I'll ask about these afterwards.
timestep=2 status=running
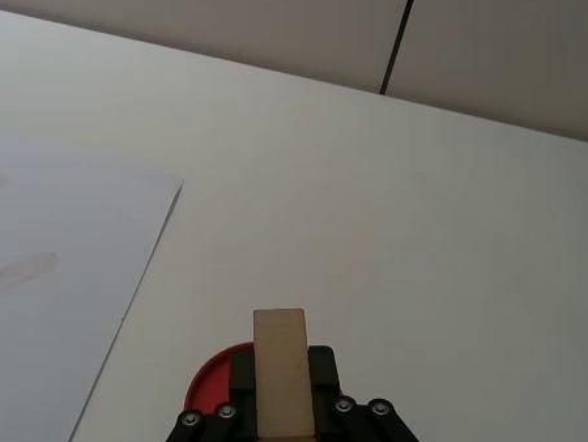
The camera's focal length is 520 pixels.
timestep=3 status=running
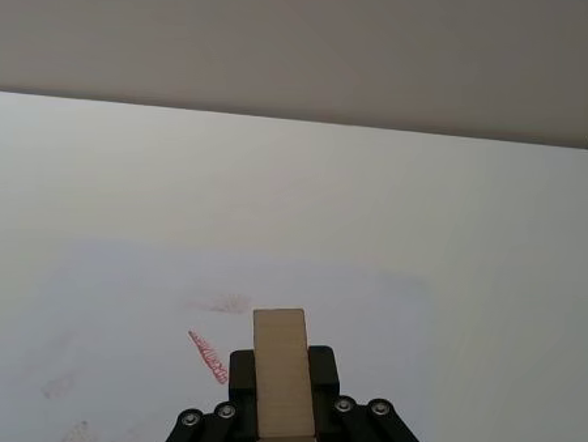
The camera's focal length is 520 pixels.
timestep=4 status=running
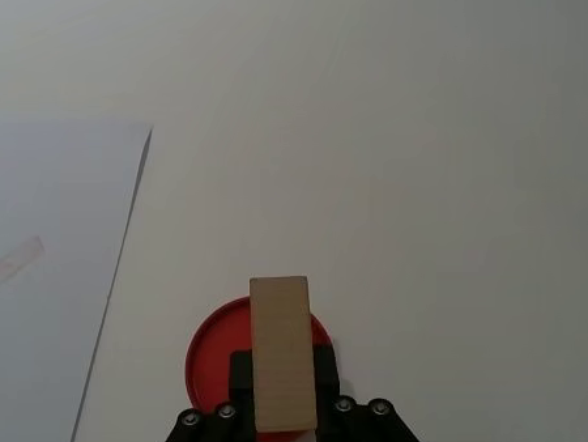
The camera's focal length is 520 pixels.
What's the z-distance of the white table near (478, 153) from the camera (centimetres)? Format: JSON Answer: {"result_cm": 28.8}
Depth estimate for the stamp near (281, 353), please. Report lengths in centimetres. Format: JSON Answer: {"result_cm": 16.1}
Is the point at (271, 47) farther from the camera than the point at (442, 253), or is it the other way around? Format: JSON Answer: {"result": "point at (271, 47)"}
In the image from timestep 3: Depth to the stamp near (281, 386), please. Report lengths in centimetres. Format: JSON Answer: {"result_cm": 15.5}
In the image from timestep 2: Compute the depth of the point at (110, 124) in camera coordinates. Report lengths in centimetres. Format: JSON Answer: {"result_cm": 33.7}
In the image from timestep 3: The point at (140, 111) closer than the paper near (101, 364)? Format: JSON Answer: {"result": false}
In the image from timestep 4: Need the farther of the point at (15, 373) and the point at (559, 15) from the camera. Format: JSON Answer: {"result": "point at (559, 15)"}
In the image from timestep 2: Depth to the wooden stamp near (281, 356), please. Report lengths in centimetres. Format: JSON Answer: {"result_cm": 16.7}
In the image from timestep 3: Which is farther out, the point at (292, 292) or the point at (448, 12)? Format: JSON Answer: {"result": "point at (448, 12)"}
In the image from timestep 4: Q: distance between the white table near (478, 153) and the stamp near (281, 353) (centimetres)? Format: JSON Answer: {"result_cm": 18.3}
